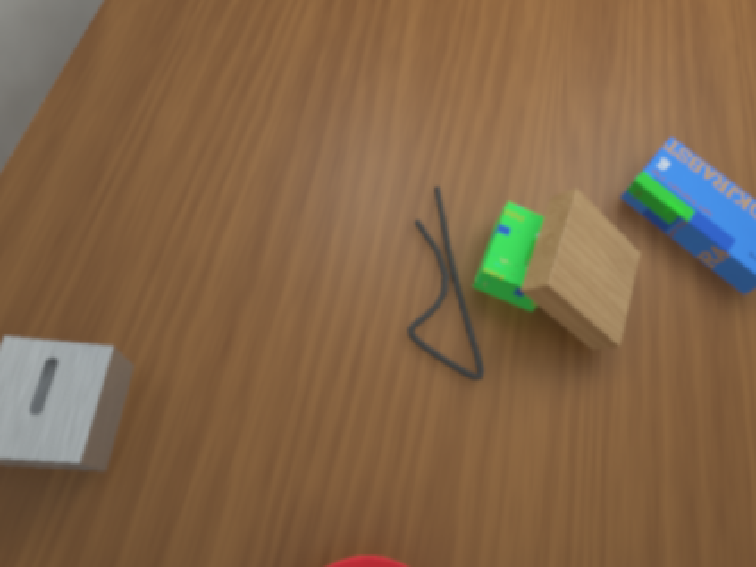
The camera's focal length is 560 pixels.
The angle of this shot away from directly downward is 24 deg.
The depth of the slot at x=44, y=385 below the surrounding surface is 0.8 centimetres.
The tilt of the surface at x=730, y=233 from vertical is 90 deg.
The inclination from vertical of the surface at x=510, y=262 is 90 deg.
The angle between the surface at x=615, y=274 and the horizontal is 29 deg.
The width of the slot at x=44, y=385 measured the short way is 0.7 centimetres.
